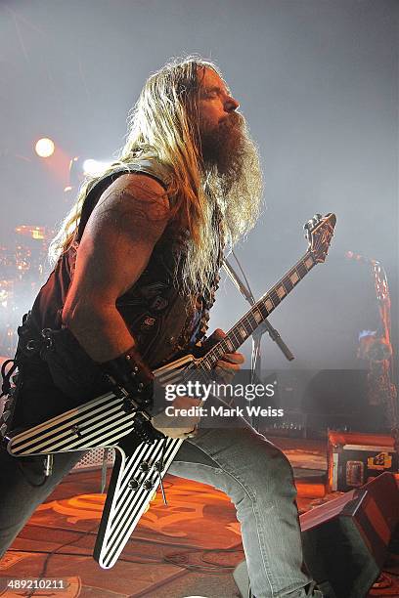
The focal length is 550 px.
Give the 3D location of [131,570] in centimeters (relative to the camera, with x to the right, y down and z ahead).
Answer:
(-24, 94, 190)

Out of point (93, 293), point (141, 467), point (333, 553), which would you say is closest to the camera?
point (93, 293)

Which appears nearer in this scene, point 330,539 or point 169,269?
point 169,269

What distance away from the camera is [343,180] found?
2467 millimetres

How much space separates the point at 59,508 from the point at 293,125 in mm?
2197

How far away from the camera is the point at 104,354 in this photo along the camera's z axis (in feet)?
3.81

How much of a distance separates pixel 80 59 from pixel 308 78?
3.61ft

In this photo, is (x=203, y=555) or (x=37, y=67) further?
(x=37, y=67)

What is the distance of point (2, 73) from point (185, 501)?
2418 mm

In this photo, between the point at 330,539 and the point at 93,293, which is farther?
the point at 330,539

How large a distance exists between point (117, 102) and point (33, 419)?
5.93 ft

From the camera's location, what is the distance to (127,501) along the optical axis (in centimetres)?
139

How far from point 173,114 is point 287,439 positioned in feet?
5.81

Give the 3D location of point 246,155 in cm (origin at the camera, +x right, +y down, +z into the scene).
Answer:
(15, -44, 171)

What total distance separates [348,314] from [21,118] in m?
1.89

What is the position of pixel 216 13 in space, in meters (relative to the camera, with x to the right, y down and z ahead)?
(0.08, -1.30, 2.50)

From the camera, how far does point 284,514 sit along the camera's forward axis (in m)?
1.25

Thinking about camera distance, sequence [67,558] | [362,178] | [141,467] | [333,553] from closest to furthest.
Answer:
1. [141,467]
2. [333,553]
3. [67,558]
4. [362,178]

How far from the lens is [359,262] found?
99.1 inches

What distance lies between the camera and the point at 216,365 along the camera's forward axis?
1.55m

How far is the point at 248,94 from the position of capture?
8.08ft

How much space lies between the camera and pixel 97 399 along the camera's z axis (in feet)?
4.13

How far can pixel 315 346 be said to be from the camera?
2506mm
